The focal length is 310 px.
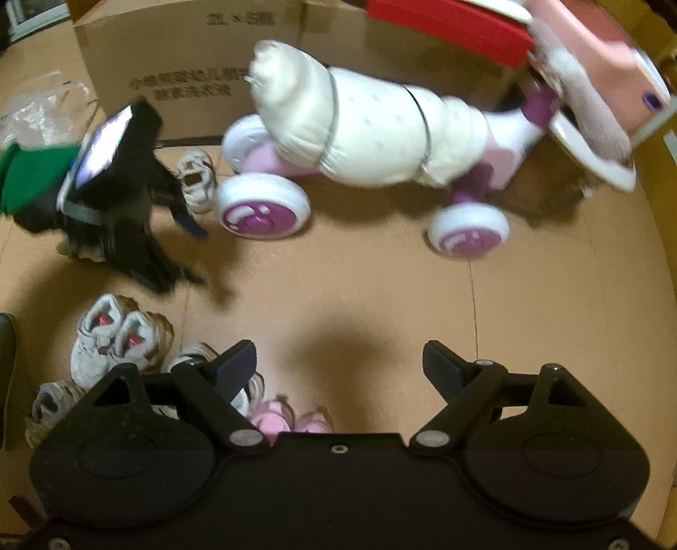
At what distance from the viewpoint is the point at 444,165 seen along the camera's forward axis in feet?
1.16

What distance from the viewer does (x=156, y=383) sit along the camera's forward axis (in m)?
0.08

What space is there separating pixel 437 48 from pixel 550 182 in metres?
0.32

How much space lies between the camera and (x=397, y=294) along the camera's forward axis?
51.0cm

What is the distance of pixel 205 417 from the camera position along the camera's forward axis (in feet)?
0.20

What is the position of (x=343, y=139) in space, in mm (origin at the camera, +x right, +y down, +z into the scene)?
(3, -133, 294)

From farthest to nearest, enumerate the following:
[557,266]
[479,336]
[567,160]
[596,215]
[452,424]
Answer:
[596,215] → [557,266] → [479,336] → [567,160] → [452,424]

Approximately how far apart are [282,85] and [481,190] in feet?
1.15

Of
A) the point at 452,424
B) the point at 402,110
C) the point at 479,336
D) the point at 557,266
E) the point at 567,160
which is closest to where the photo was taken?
the point at 452,424

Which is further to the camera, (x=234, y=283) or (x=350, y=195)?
(x=350, y=195)

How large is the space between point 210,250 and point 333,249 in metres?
0.20

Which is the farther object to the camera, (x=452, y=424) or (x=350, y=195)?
(x=350, y=195)

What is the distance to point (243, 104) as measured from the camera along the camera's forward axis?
17.70 inches

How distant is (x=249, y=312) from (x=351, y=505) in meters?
0.43

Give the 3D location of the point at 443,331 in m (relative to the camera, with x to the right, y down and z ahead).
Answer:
(0.174, 0.098, 0.506)

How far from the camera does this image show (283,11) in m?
0.29

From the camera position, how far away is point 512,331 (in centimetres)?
53.6

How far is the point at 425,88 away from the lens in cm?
41.7

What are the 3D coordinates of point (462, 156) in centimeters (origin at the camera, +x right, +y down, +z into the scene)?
(15.0, -14.4, 34.8)

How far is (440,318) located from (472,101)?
0.38m

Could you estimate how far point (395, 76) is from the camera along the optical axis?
39.5 cm

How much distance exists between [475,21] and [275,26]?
25.5 centimetres

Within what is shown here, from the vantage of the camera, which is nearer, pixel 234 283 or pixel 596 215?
pixel 234 283
